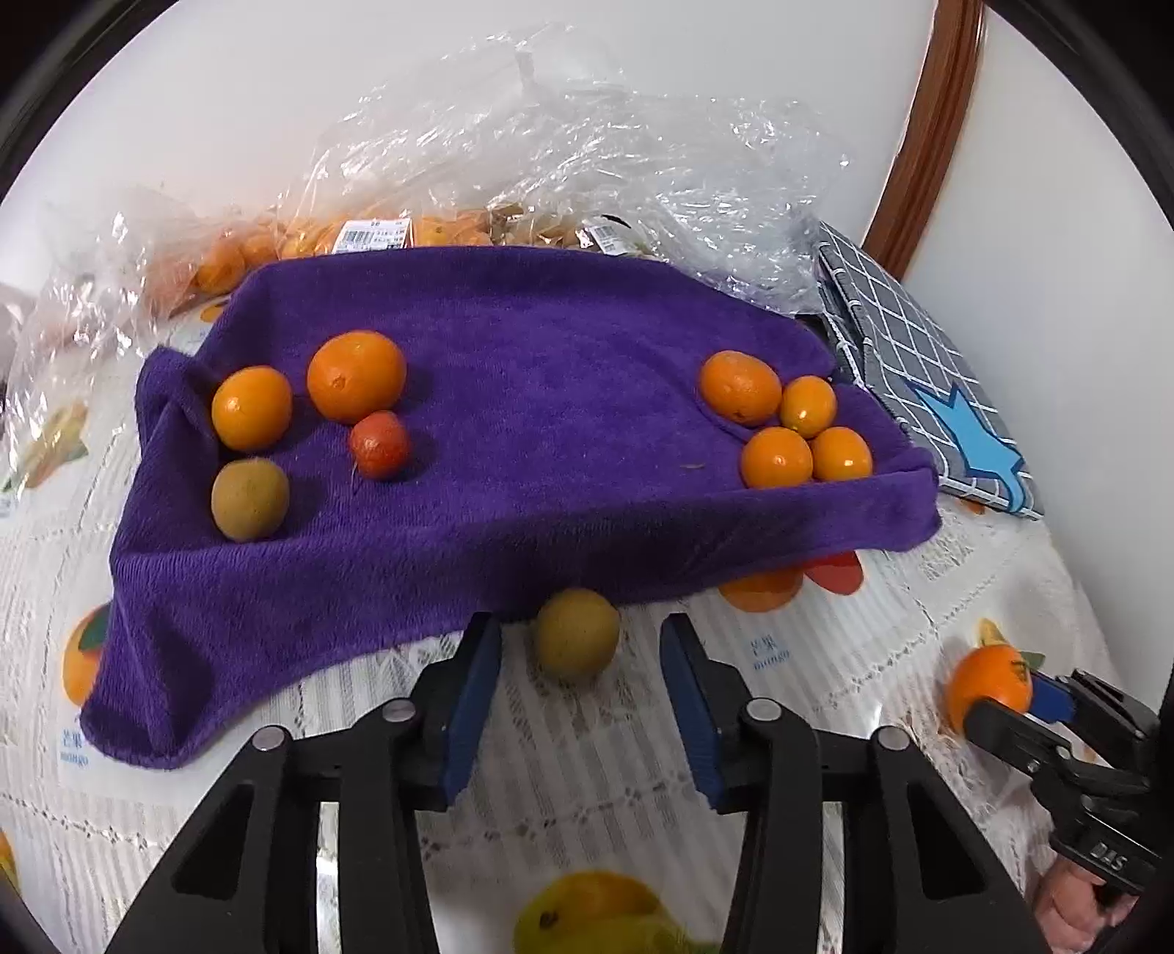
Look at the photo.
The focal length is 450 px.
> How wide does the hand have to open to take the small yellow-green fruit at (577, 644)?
Probably around 23 mm.
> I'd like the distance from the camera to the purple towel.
The depth is 189 mm.
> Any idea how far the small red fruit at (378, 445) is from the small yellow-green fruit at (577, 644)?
roughly 89 mm
